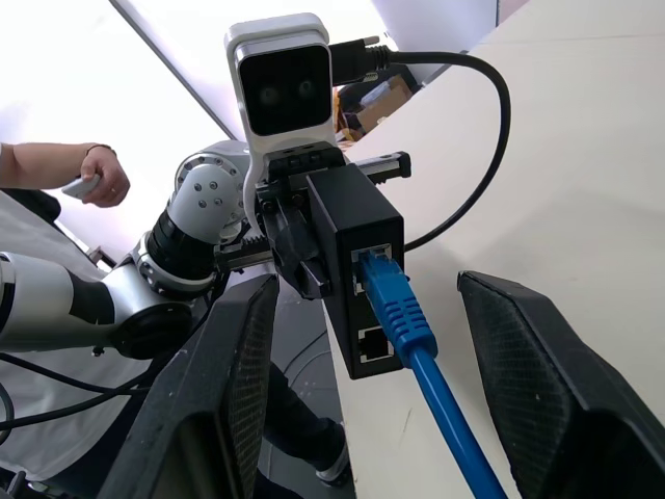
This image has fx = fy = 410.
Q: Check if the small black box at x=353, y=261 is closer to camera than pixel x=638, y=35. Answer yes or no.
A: yes
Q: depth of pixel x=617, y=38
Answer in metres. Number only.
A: 0.393
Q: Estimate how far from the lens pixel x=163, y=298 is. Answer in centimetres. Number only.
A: 32.1
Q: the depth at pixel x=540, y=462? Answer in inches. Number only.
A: 2.5
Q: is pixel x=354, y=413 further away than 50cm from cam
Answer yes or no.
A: no
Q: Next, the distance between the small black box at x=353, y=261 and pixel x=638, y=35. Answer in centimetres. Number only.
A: 42.5
